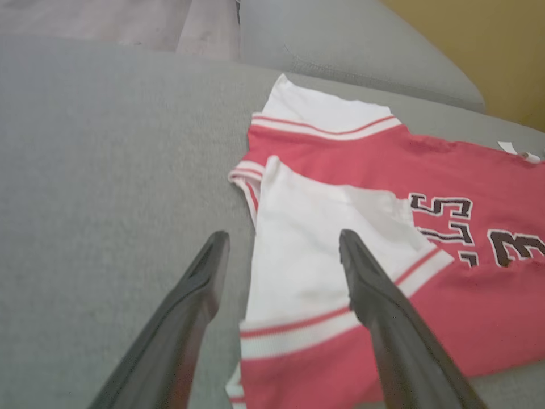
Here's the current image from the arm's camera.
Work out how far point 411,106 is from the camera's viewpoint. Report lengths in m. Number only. 0.393
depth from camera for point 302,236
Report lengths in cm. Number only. 18.1
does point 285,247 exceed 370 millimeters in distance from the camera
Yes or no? No
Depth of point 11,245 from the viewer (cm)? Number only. 15.1
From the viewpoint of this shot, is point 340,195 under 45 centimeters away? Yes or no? Yes
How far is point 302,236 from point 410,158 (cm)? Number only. 16.7
